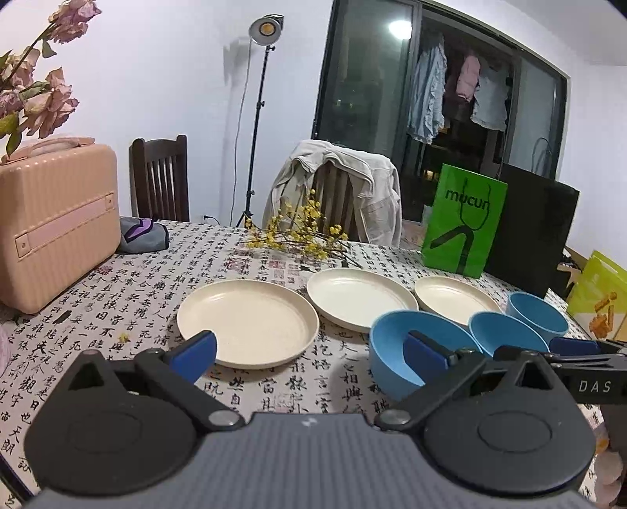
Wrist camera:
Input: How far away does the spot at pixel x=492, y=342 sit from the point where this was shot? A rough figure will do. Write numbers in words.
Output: Sixteen inches.
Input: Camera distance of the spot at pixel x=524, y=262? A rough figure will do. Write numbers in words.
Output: Twenty-seven inches.
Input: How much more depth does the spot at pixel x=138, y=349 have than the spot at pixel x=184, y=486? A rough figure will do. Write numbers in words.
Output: Twelve inches.
